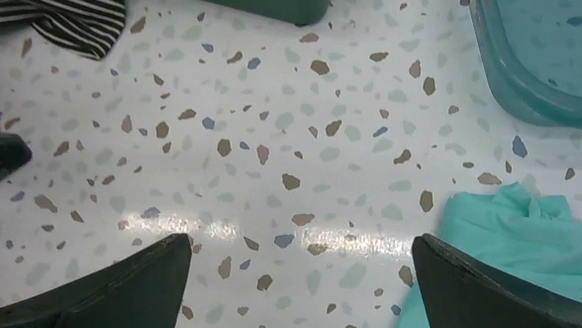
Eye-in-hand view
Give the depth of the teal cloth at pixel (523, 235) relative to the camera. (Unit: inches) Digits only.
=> 12.1
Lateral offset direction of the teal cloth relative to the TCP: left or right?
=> right
